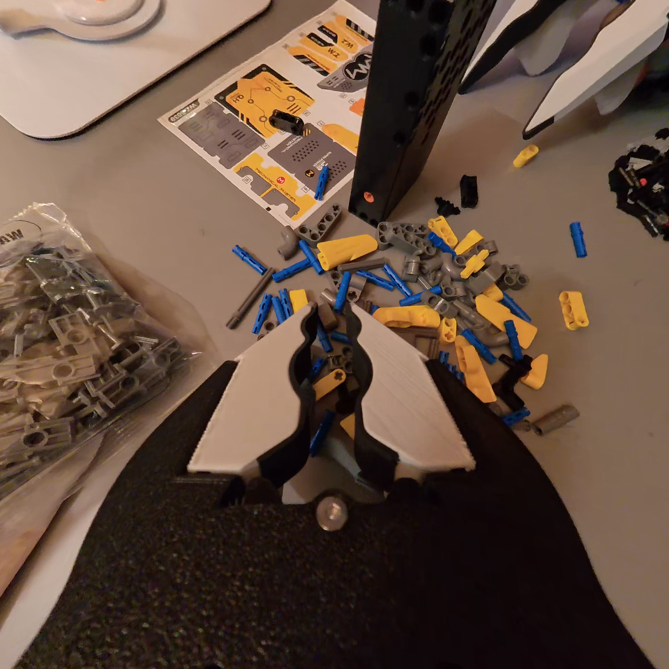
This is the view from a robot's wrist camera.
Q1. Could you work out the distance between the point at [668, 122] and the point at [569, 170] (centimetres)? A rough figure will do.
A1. 10

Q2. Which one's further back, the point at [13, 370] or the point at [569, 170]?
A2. point at [569, 170]

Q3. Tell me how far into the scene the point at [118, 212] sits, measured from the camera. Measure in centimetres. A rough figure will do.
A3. 17

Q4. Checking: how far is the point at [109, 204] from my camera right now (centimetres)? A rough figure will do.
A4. 18

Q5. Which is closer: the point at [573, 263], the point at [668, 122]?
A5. point at [573, 263]

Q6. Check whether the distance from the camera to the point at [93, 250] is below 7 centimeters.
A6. nope

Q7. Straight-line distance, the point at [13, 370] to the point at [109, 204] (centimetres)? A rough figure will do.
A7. 12

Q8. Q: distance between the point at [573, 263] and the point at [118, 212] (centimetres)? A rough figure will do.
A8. 29

